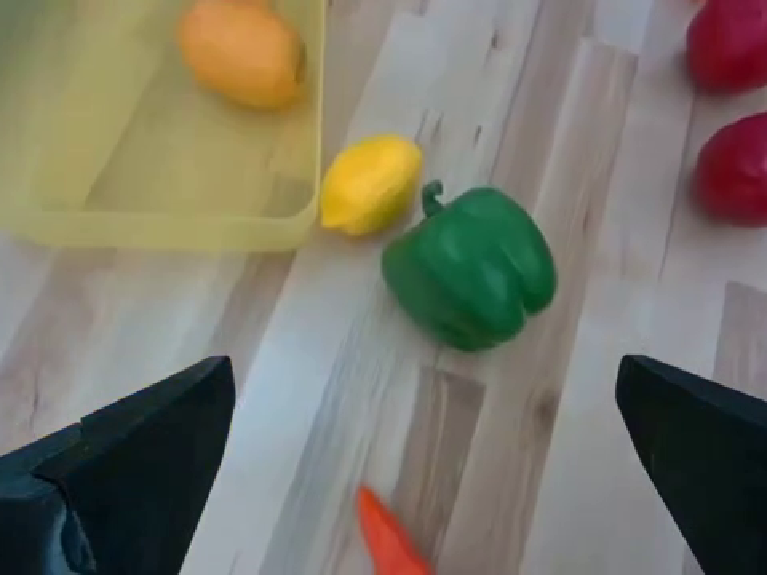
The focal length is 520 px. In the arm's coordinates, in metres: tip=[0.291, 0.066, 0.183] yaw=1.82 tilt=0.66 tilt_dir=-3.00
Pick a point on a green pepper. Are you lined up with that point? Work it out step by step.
Green pepper: at (467, 265)
Spot straight below the gripper: (369, 430)
Offset right in the image ~ 0.041 m
Offset up in the image ~ 0.072 m
Image right, in the arm's axes = (cos(yaw), sin(yaw)) = (cos(1.82), sin(1.82)) = (-0.247, 0.969)
Image up, in the arm's axes = (-sin(yaw), cos(yaw)) = (-0.969, -0.247)
Move = offset right * image right + offset up * image up = 0.041 * (-0.247, 0.969) + 0.072 * (-0.969, -0.247) = (-0.080, 0.022) m
Target = tip + move = (0.291, 0.066) + (-0.080, 0.022) = (0.211, 0.088) m
Length of the move = sqrt((-0.080)**2 + 0.022**2) = 0.083 m
Lined up (within 0.02 m)? 0.083 >= 0.02, so no
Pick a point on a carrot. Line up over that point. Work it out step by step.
Carrot: at (385, 543)
Spot straight below the gripper: (369, 430)
Offset right in the image ~ 0.008 m
Offset up in the image ~ -0.057 m
Image right, in the arm's axes = (cos(yaw), sin(yaw)) = (cos(1.82), sin(1.82)) = (-0.247, 0.969)
Image up, in the arm's axes = (-sin(yaw), cos(yaw)) = (-0.969, -0.247)
Move = offset right * image right + offset up * image up = 0.008 * (-0.247, 0.969) + (-0.057) * (-0.969, -0.247) = (0.053, 0.022) m
Target = tip + move = (0.291, 0.066) + (0.053, 0.022) = (0.344, 0.088) m
Length of the move = sqrt(0.053**2 + 0.022**2) = 0.057 m
Already lined up (within 0.02 m)? 0.057 >= 0.02, so no
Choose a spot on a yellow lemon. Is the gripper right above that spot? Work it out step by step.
Yellow lemon: at (371, 178)
Spot straight below the gripper: (369, 430)
Offset right in the image ~ -0.003 m
Offset up in the image ~ 0.130 m
Image right, in the arm's axes = (cos(yaw), sin(yaw)) = (cos(1.82), sin(1.82)) = (-0.247, 0.969)
Image up, in the arm's axes = (-sin(yaw), cos(yaw)) = (-0.969, -0.247)
Move = offset right * image right + offset up * image up = -0.003 * (-0.247, 0.969) + 0.130 * (-0.969, -0.247) = (-0.125, -0.035) m
Target = tip + move = (0.291, 0.066) + (-0.125, -0.035) = (0.166, 0.031) m
Length of the move = sqrt((-0.125)**2 + (-0.035)**2) = 0.130 m
Lined up (within 0.02 m)? 0.130 >= 0.02, so no
